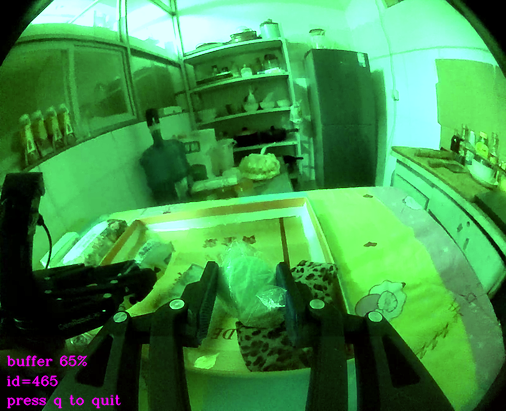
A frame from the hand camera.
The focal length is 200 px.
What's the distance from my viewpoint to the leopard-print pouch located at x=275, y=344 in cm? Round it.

Measured from the camera, the leopard-print pouch located at x=275, y=344 is 12 cm away.

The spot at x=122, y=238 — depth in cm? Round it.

The camera is separated from the spot at x=122, y=238 by 27 cm.

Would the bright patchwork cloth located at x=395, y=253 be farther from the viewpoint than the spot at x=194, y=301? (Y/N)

Y

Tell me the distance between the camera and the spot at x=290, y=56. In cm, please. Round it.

The camera sees the spot at x=290, y=56 at a depth of 153 cm.

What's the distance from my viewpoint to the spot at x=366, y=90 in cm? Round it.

In this image, the depth of the spot at x=366, y=90 is roughly 124 cm.

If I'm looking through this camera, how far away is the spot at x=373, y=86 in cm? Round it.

In camera coordinates, the spot at x=373, y=86 has a depth of 121 cm.

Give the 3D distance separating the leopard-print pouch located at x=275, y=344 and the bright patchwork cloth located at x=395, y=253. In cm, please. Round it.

The distance from the leopard-print pouch located at x=275, y=344 to the bright patchwork cloth located at x=395, y=253 is 18 cm.

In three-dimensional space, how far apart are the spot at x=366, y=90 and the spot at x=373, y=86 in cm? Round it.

The 3D distance between the spot at x=366, y=90 and the spot at x=373, y=86 comes to 10 cm.

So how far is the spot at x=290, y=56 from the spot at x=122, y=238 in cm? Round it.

The real-world distance between the spot at x=290, y=56 and the spot at x=122, y=238 is approximately 225 cm.

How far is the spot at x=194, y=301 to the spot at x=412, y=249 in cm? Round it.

The distance from the spot at x=194, y=301 to the spot at x=412, y=249 is 25 cm.

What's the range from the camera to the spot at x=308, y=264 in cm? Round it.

The spot at x=308, y=264 sits 17 cm from the camera.

